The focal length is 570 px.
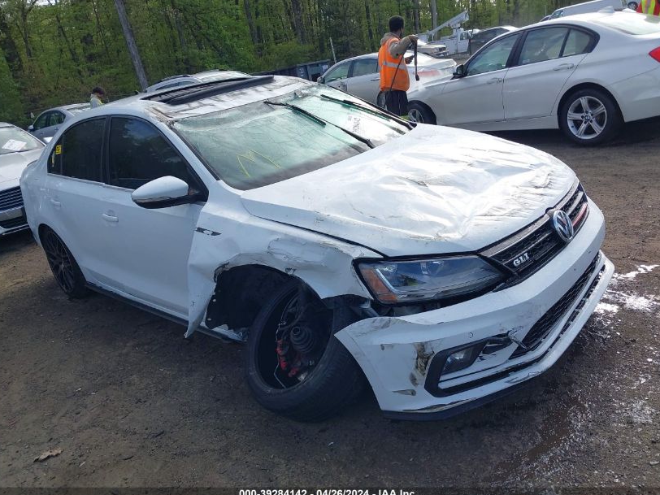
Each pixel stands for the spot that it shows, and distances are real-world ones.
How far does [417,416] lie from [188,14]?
3408 cm

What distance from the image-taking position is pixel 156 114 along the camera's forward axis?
3.70m

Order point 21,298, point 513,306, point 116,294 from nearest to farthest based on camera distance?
1. point 513,306
2. point 116,294
3. point 21,298

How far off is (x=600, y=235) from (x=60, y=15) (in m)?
33.4

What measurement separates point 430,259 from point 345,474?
1056 millimetres

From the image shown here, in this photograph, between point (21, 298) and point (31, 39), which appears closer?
point (21, 298)

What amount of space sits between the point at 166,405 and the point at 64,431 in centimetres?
60

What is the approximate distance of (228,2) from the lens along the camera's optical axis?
3519cm

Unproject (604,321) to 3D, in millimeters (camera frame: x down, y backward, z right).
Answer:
(438, -3384, 1625)

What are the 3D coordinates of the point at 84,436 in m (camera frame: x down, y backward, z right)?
(1.08, -3.28, -1.40)

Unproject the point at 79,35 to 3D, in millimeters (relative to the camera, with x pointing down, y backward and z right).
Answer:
(-11297, -30421, -13350)

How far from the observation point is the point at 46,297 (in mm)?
5642

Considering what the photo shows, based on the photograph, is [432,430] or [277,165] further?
[277,165]

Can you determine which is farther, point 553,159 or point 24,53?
point 24,53

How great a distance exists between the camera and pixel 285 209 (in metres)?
2.83

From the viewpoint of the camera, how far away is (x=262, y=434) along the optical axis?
3.01 metres

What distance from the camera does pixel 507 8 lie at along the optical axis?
57.1 metres

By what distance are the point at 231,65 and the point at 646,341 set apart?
110 feet

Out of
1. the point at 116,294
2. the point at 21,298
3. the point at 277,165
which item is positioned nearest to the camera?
the point at 277,165

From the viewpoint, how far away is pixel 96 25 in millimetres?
31273

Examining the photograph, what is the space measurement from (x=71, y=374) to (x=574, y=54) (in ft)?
21.0

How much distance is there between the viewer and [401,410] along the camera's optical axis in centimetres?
249

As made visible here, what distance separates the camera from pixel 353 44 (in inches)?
1500
